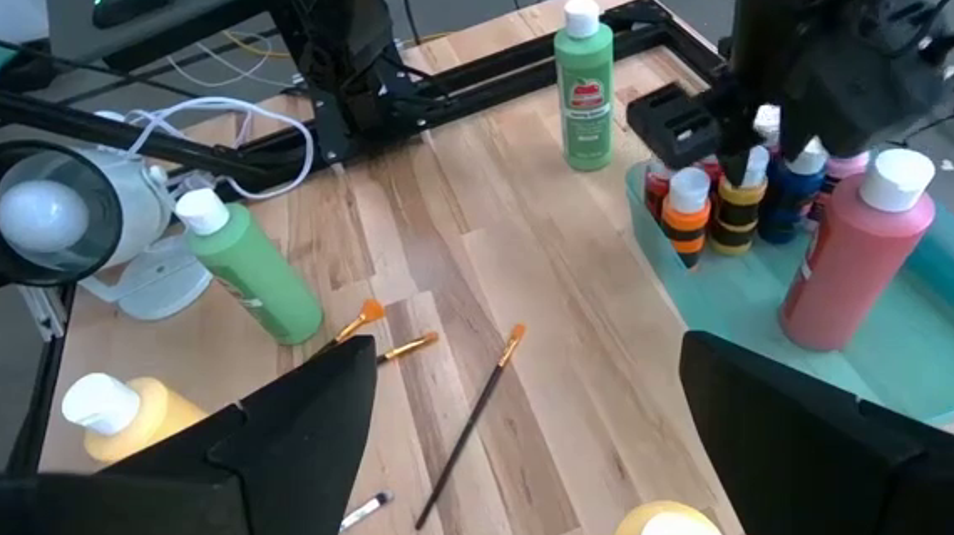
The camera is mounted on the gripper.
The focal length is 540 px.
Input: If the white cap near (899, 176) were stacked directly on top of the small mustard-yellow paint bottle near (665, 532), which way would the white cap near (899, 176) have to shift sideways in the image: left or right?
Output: left
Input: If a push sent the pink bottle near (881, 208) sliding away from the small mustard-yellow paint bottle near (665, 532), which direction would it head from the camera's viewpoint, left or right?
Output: right
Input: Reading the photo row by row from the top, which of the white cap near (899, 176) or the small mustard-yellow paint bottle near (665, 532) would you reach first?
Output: the white cap
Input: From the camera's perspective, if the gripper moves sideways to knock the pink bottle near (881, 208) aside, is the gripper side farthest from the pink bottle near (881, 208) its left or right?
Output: left
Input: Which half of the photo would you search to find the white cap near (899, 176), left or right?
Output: right
